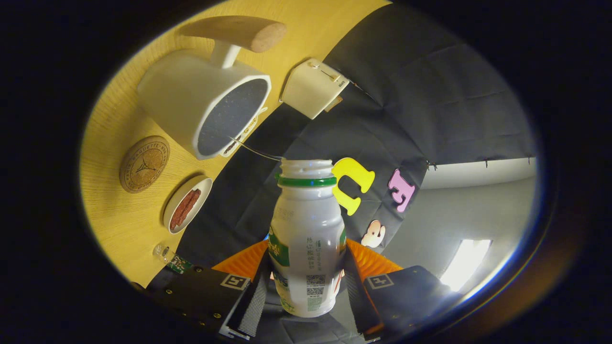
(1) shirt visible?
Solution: Nope.
(2) Find the small white dish and give the pixel.
Solution: column 187, row 209
